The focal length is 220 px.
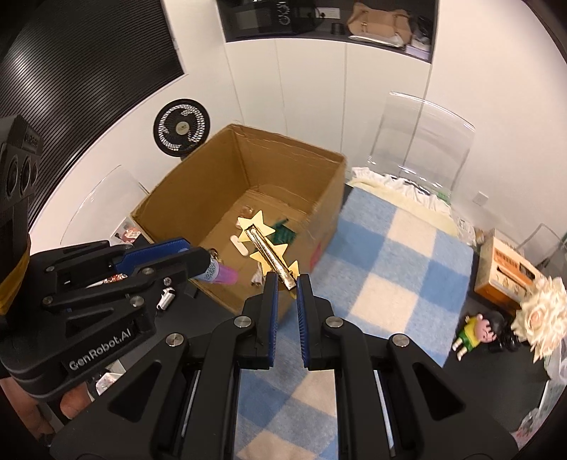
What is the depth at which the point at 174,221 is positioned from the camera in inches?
16.36

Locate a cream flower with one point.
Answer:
(540, 314)

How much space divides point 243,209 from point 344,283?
0.295 metres

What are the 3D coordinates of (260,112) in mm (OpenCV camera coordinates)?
(-179, -845, 1495)

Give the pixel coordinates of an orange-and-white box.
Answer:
[506, 269]

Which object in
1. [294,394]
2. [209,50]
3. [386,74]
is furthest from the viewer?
[209,50]

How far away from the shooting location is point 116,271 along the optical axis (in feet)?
0.360

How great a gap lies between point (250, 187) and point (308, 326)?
548 mm

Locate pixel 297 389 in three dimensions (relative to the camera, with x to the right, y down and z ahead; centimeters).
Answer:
(2.6, 32.0, 33.4)

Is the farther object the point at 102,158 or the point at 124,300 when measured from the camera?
the point at 102,158

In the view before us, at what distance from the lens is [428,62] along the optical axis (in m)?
0.611

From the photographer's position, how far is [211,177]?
464 millimetres

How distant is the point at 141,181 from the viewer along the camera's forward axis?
115.0cm

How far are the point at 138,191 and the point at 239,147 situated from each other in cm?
62.4

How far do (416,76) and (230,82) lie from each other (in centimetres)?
125.1

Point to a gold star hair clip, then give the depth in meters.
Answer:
(267,249), 0.128 meters

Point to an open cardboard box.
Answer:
[330,198]

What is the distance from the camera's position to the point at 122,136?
89.9 cm

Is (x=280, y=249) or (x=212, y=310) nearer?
(x=280, y=249)

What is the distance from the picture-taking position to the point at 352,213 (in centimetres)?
52.9

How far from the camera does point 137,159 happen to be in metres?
1.058
